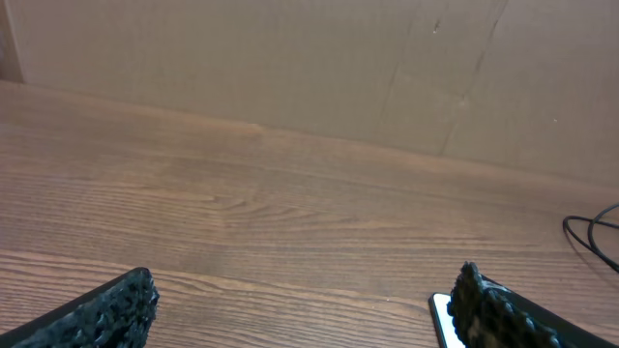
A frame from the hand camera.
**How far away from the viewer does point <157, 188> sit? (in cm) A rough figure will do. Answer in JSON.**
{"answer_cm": 39}

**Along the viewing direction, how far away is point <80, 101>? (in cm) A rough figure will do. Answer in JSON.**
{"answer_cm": 56}

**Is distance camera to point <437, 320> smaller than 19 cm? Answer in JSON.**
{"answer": false}

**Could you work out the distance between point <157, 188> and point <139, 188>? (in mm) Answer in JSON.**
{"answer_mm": 19}

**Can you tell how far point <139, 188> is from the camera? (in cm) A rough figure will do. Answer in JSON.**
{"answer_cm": 38}

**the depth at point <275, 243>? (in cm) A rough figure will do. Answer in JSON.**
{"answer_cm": 34}

